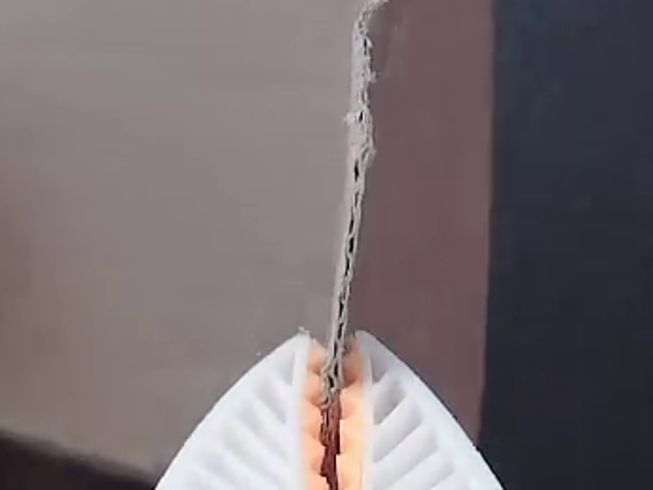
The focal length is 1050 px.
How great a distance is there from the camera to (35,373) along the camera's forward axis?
0.219 metres

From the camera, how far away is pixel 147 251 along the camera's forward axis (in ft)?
0.664

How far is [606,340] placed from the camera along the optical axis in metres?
0.297

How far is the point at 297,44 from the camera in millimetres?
181

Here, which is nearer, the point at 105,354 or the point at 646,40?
the point at 105,354

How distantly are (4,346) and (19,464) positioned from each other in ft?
0.389

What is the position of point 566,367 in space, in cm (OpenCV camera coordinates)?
(7.0, 3.6, 29.8)

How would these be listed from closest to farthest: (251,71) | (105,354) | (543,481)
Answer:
(251,71)
(105,354)
(543,481)

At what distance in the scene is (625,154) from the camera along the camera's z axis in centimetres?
31.8

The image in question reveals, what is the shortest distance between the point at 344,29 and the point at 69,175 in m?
0.065

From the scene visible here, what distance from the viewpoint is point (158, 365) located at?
0.207 m

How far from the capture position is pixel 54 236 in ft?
0.688

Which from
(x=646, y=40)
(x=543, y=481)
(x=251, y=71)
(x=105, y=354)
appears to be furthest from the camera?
(x=646, y=40)

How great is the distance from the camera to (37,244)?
21.2cm

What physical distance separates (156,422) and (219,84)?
7.0 centimetres

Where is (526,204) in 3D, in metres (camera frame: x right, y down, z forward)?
(0.062, -0.012, 0.321)

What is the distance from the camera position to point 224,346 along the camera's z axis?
200 mm

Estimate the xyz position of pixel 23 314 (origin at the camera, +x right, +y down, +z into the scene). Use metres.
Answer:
(-0.065, 0.015, 0.217)

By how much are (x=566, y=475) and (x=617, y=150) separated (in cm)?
10.4

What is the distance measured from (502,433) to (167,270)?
0.134 meters

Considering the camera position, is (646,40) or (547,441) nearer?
(547,441)

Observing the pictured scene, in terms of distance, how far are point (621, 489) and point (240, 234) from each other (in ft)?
0.489

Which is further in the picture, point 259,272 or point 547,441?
point 547,441
